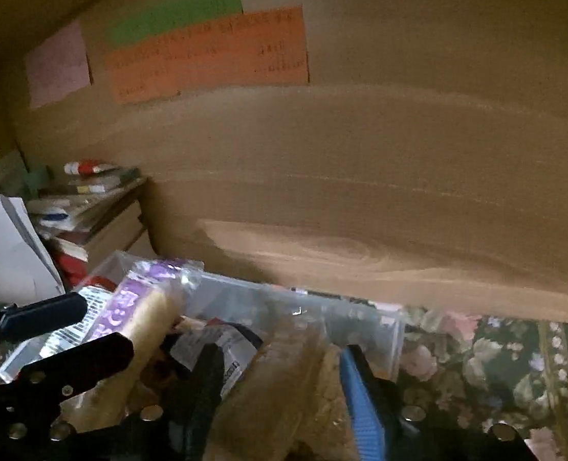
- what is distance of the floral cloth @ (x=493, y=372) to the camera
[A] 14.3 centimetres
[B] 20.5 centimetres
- B
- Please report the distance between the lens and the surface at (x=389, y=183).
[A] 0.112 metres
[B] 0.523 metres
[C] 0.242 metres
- C
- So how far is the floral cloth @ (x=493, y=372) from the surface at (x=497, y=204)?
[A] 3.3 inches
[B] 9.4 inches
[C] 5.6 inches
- C
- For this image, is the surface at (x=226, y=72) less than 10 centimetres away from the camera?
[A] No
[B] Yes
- A
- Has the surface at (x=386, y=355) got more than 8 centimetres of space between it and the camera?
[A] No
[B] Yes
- B
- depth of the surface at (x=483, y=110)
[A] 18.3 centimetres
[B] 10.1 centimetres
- A
